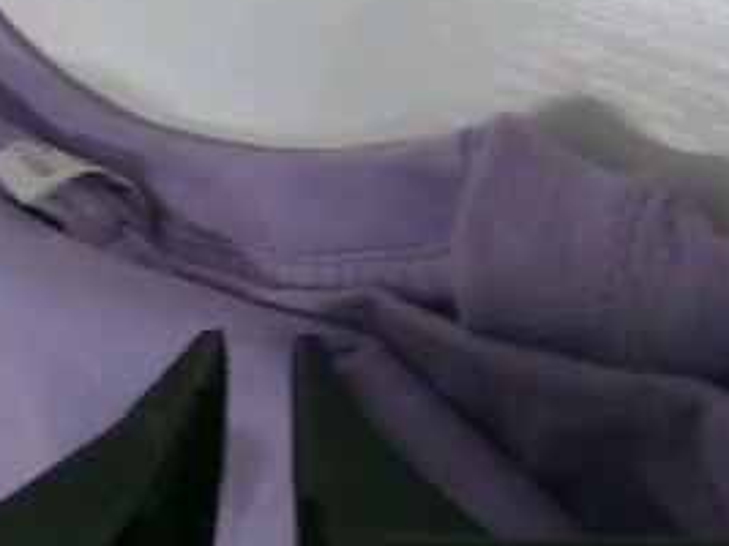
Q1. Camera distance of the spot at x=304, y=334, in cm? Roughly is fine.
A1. 15 centimetres.

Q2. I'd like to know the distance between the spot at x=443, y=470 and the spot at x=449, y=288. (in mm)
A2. 23 millimetres or so.

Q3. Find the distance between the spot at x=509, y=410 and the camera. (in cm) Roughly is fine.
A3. Estimated at 13 centimetres.

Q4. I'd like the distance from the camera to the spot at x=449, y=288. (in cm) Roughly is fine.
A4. Approximately 14 centimetres.

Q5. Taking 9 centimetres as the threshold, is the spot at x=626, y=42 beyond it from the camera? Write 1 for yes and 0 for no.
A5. 1

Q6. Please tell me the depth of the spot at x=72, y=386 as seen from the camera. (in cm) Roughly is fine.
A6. Maybe 18 centimetres.

